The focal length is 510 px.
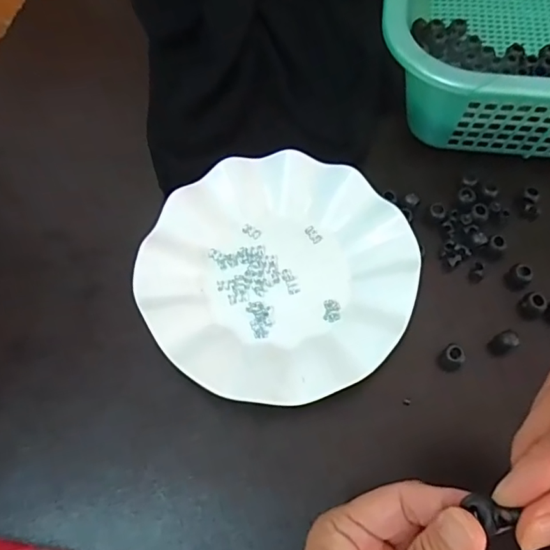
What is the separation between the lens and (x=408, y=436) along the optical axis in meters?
0.320

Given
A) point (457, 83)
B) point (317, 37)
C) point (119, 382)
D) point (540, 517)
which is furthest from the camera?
point (317, 37)

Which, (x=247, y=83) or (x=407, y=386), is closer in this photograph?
(x=407, y=386)

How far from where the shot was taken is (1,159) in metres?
0.402

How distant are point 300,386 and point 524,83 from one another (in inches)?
9.00

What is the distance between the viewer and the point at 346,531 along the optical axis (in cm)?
22.9

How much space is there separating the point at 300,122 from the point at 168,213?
0.123 metres

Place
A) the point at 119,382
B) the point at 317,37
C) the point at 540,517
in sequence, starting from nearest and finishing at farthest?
the point at 540,517
the point at 119,382
the point at 317,37

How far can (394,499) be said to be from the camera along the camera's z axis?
0.230m

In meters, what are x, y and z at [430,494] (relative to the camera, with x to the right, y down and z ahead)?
(0.069, 0.098, 0.225)

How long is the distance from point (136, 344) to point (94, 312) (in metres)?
0.041

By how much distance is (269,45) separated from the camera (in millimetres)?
374

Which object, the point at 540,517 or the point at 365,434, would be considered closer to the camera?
the point at 540,517

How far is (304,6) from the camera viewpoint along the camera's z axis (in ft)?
1.228

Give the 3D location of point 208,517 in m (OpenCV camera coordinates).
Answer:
(-0.040, 0.146, 0.304)

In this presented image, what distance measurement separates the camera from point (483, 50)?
1.412 ft

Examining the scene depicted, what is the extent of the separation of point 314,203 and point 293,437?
0.169 m

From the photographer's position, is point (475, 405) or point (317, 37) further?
point (317, 37)

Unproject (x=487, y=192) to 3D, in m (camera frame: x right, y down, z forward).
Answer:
(0.161, -0.062, 0.382)

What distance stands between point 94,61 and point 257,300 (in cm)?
29.5

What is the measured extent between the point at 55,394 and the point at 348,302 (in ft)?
0.680

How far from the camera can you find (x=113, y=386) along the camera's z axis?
340mm

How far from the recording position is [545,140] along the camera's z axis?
37.1 centimetres
